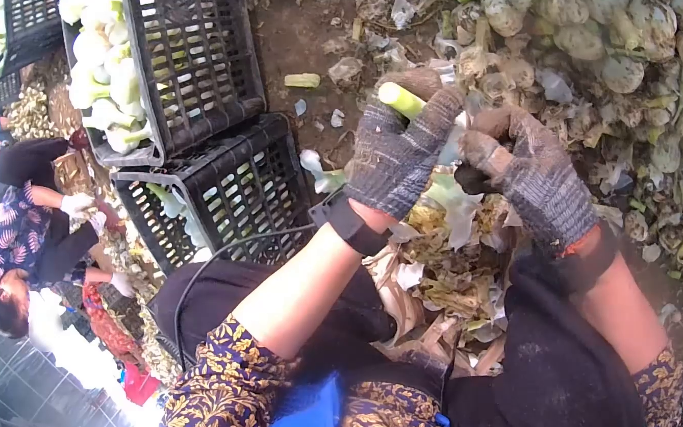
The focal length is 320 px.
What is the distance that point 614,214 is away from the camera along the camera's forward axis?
316 mm

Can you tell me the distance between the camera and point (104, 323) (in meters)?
1.790

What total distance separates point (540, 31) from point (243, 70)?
17.06 inches

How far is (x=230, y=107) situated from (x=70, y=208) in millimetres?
918

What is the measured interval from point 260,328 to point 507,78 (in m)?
0.347

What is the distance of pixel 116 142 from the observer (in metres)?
0.410

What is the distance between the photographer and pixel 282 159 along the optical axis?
1.716ft

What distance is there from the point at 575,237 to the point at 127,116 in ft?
1.874

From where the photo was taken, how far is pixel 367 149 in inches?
9.23

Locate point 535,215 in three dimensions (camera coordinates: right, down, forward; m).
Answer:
(0.135, 0.000, 0.188)

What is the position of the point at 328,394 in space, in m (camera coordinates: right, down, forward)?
(-0.009, 0.131, 0.200)

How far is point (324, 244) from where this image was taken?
0.818 feet

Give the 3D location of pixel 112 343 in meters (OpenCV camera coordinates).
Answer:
(-1.934, 1.069, 1.963)

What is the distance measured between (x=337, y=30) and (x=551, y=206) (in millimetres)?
369

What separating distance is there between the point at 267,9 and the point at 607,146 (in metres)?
0.538

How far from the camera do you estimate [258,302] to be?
0.827 ft

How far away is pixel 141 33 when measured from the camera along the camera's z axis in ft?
0.918

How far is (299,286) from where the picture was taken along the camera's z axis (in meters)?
0.244
